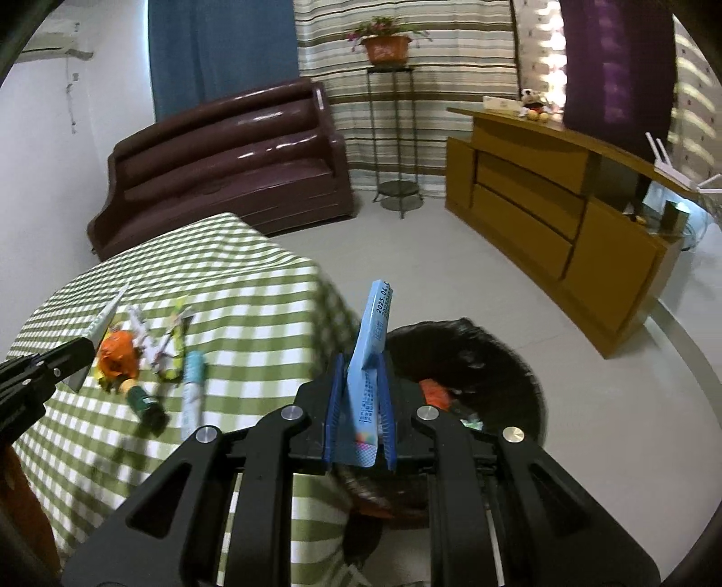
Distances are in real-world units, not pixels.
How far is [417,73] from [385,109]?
35.6 cm

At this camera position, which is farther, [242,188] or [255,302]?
[242,188]

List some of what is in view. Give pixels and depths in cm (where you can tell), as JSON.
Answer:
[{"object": "green bottle", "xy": [144, 402], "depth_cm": 14.9}, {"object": "teal tube", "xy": [192, 388], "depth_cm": 16.3}, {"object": "white tube", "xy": [110, 311]}, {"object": "orange wrapper", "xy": [117, 356]}, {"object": "trash bin", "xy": [496, 361], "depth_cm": 28.6}, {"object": "light-blue sachet", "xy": [372, 352], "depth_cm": 12.5}]

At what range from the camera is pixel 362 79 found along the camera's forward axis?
1.547m

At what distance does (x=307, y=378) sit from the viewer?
0.188 m

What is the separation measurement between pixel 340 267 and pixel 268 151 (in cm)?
105.0

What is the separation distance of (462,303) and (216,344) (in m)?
0.988

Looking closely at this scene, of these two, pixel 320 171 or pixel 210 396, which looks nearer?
pixel 210 396

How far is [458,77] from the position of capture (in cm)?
130.5

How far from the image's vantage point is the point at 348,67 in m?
1.517

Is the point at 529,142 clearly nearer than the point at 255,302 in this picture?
No

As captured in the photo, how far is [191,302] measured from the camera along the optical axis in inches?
10.30

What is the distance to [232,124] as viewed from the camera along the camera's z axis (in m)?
1.576

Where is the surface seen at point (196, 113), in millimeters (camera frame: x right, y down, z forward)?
(-1200, -1303, 1440)

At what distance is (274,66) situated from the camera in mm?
1487

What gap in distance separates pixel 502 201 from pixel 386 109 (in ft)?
3.374

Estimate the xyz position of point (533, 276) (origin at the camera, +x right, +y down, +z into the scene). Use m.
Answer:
(0.766, -0.071, 1.074)

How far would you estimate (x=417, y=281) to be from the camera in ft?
3.892
